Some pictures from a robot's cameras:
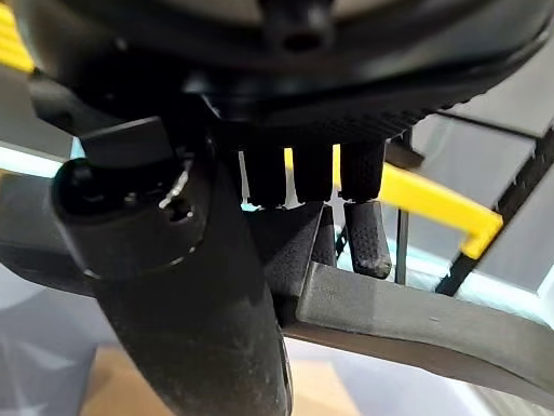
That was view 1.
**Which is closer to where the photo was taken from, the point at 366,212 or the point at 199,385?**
the point at 199,385

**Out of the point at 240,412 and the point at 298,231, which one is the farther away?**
the point at 298,231

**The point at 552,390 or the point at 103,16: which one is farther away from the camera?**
the point at 552,390

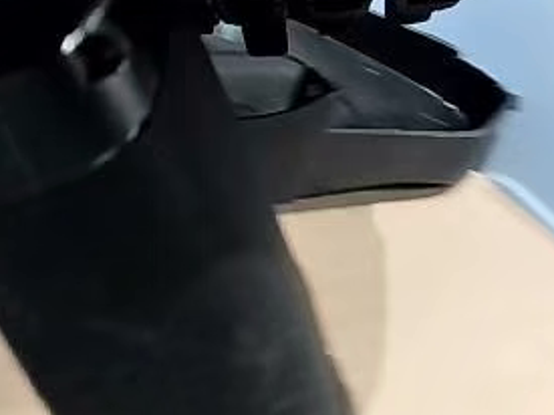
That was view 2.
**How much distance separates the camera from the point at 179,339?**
roughly 0.074 m

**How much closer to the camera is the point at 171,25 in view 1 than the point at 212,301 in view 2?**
0.021 m

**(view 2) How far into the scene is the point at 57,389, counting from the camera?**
roughly 0.077 m

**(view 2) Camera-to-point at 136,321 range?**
roughly 0.072 m

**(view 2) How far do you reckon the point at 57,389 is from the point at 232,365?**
roughly 0.022 m

